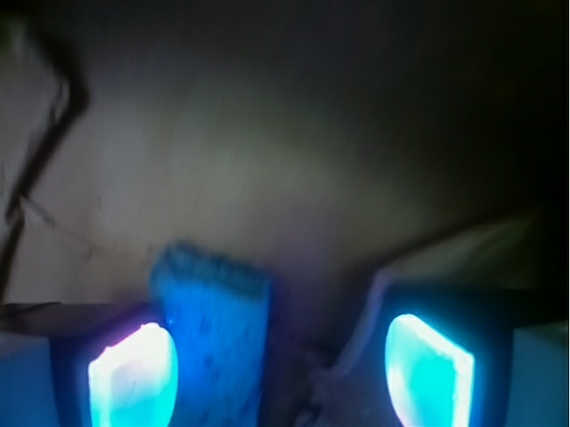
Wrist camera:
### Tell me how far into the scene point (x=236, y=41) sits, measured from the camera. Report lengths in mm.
82 millimeters

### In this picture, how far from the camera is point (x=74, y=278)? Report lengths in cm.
8.1 centimeters

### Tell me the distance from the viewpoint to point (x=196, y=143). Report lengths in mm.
86 millimeters

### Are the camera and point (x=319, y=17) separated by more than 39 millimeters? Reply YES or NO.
YES

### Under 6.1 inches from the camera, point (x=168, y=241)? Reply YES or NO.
YES

